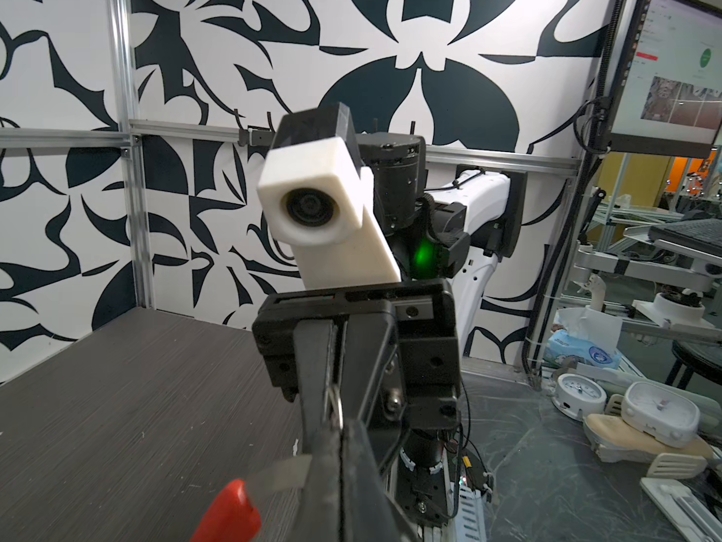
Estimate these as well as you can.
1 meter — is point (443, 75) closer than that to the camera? yes
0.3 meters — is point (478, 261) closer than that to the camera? no
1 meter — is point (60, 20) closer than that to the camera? yes
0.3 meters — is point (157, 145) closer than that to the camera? no
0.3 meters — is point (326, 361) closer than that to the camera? yes
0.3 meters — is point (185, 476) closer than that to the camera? no
